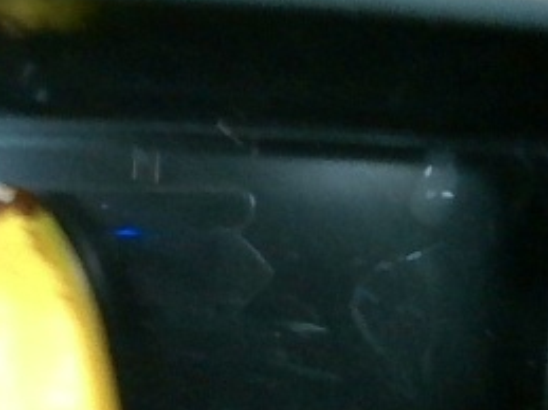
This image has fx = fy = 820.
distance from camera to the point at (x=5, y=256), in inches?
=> About 6.3 in.
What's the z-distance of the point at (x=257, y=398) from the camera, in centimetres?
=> About 20.5 cm.
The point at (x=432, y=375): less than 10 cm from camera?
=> No.
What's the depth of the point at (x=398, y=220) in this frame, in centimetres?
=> About 21.1 cm.
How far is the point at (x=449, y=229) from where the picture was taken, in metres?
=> About 0.213 m.
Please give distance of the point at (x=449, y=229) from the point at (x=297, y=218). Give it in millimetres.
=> About 39 mm.
